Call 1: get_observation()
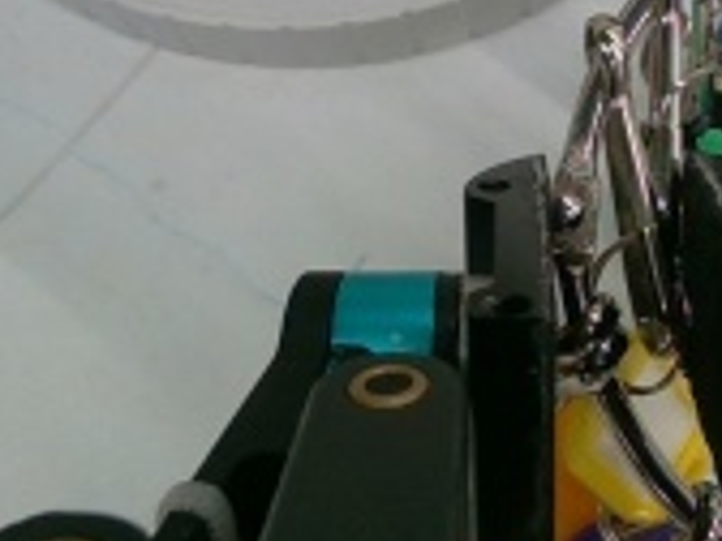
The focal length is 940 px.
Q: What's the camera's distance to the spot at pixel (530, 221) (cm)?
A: 8.9 cm
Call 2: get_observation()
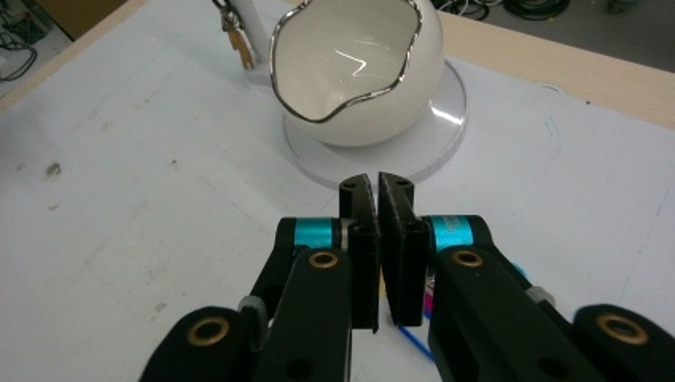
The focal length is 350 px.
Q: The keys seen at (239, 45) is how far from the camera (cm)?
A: 33.7 cm
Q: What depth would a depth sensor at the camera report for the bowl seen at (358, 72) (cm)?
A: 31.8 cm
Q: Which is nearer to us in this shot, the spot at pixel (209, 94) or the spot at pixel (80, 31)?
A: the spot at pixel (209, 94)
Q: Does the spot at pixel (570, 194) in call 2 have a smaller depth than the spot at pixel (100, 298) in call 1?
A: no
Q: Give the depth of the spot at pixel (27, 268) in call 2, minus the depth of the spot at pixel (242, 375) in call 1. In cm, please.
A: 16.5 cm
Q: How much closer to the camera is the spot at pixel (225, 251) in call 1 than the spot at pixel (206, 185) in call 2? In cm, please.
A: 16.3 cm
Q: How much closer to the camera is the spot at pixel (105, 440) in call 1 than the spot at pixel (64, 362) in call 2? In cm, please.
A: 10.9 cm
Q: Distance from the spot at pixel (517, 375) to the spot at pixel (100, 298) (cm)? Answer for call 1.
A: 10.7 cm
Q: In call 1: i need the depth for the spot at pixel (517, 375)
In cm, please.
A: 7.6 cm
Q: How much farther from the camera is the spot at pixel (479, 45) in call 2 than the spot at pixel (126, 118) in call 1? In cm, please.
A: 18.8 cm
